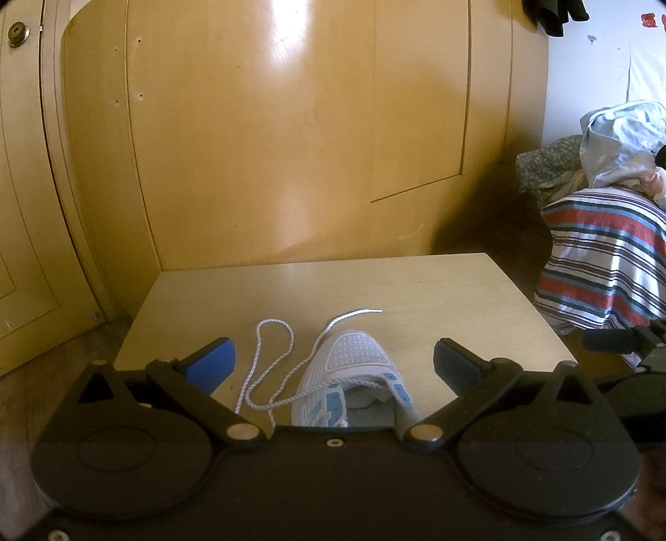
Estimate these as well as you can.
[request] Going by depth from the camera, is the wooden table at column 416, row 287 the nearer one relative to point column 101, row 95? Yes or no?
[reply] No
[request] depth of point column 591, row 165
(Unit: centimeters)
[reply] 58.8 cm
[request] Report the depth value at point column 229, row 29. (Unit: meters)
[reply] 0.331 m
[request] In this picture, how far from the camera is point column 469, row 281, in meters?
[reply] 0.531 m
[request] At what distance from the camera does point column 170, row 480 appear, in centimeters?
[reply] 4.1 cm
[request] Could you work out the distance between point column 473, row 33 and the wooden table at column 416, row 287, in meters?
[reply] 0.862 m
